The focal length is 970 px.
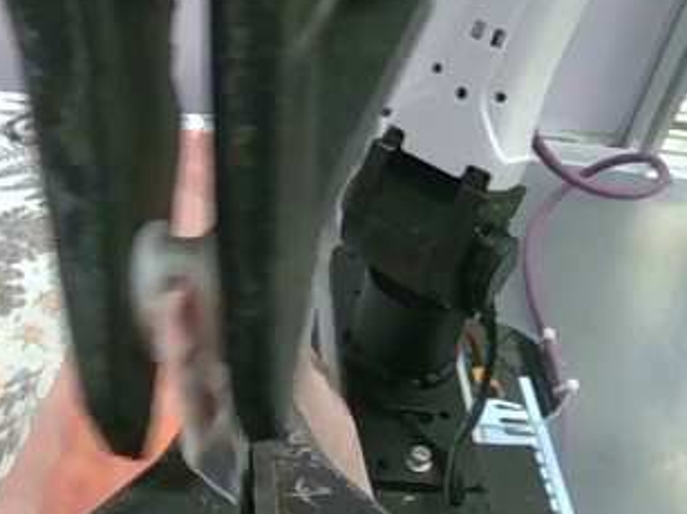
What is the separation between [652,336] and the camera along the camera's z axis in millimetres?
658

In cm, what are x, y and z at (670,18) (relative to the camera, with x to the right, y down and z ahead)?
(26.4, -19.4, 81.2)

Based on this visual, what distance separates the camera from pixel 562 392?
0.589m

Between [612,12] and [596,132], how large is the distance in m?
0.113

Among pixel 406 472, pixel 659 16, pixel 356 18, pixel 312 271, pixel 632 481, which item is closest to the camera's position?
pixel 312 271

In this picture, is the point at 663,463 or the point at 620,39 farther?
the point at 620,39

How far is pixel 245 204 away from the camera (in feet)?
0.298

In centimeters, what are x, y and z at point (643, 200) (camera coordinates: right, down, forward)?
(24.0, -4.6, 80.1)

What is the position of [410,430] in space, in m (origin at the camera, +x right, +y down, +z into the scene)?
(0.036, 0.095, 0.531)

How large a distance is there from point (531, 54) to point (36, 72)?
1.263 feet

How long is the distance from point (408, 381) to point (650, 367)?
0.178 meters

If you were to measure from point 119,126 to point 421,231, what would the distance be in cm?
39.0

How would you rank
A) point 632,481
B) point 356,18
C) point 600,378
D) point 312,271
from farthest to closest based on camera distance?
point 600,378 → point 632,481 → point 356,18 → point 312,271

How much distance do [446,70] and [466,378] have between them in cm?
19.9

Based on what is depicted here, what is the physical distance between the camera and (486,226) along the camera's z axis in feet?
1.613

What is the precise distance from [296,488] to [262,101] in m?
0.040

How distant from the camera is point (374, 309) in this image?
1.758 ft

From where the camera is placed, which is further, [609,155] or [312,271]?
[609,155]

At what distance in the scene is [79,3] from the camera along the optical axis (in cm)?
8.9

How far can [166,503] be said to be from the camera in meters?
0.093

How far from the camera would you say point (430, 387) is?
554 millimetres

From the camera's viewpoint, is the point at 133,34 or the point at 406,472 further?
the point at 406,472

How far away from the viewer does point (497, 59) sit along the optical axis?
0.449 m
